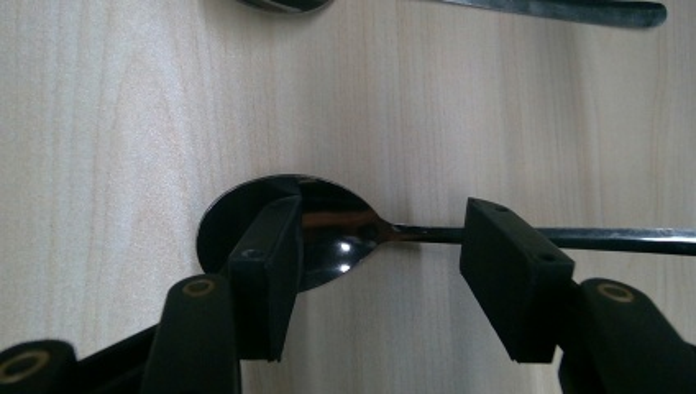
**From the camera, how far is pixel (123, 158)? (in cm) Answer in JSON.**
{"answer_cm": 10.0}

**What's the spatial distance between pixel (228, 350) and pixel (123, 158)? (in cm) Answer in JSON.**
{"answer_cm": 7.5}

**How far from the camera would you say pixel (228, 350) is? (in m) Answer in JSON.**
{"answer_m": 0.050}

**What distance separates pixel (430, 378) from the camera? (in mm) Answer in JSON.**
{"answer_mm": 121}

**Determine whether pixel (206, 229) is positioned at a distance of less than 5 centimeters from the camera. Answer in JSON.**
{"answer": false}

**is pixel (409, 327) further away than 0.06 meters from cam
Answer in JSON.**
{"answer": true}

